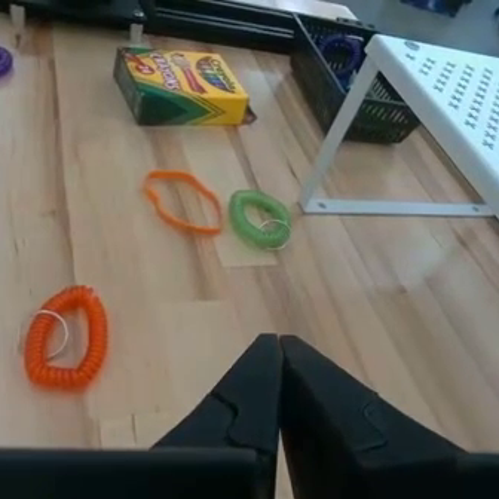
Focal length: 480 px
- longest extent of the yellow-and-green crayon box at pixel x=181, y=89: 0.103 m
